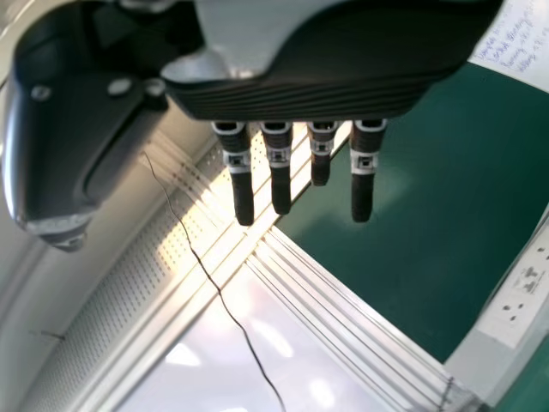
1. Work out whether the point at column 237, row 235 or the point at column 535, row 290 is the more distant one.
That's the point at column 237, row 235.
2. the point at column 492, row 155 further from lens than the point at column 159, row 318
Nope.
3. Determine whether the point at column 241, row 339 or the point at column 173, row 124 is closer to the camera.
The point at column 241, row 339 is nearer the lens.
4. What is the distance between the camera and the point at column 143, row 185?
87.5 cm or so.
5. How far is the point at column 492, row 155 located from the point at column 241, row 339?
Just about 68.5 cm.
